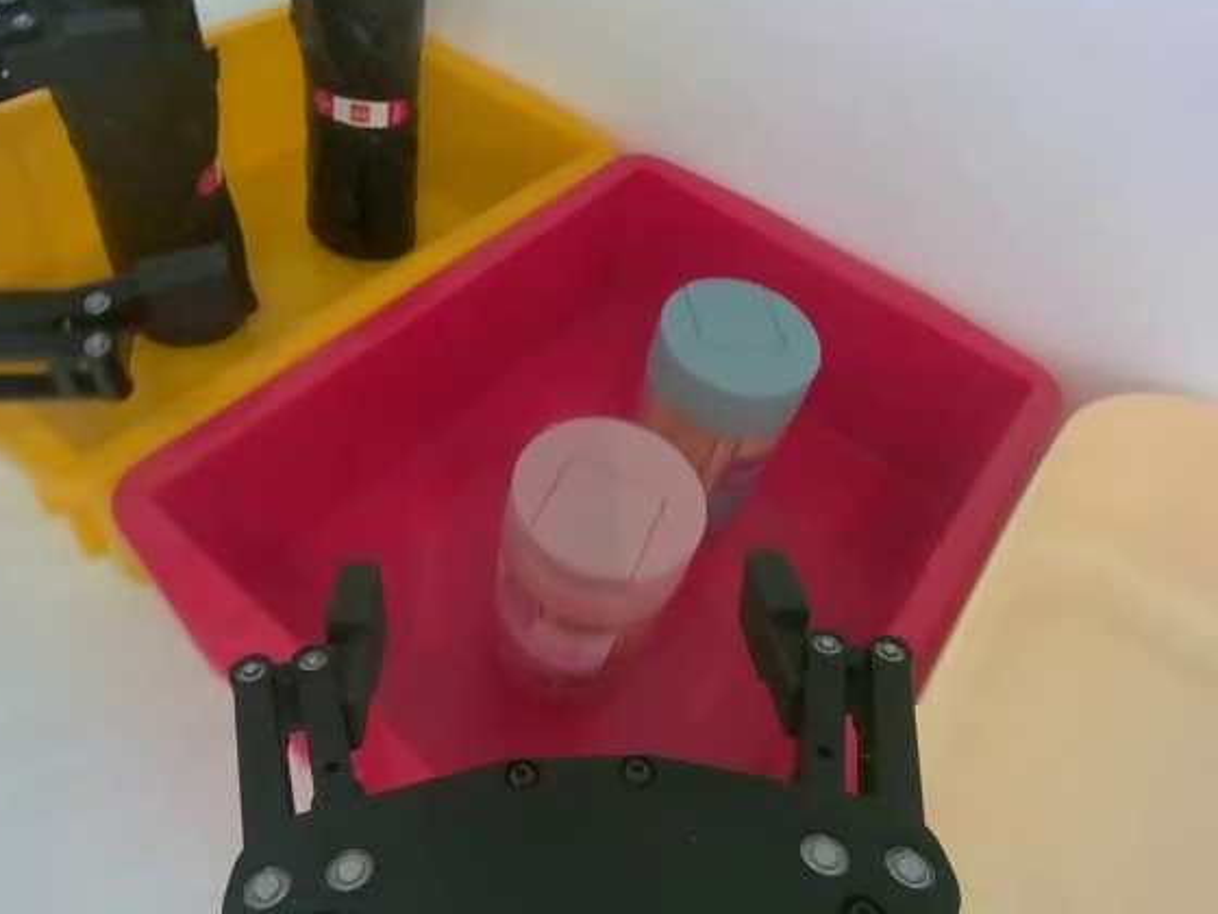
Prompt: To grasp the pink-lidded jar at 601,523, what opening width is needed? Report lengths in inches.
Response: Roughly 1.7 in

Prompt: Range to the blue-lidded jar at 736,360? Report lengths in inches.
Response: Roughly 9.7 in

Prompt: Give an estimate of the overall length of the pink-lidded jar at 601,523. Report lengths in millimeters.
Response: Roughly 70 mm

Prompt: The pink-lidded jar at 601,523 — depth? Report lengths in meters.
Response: Roughly 0.203 m

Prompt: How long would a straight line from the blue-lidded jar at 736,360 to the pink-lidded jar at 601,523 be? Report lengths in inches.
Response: Roughly 2.9 in

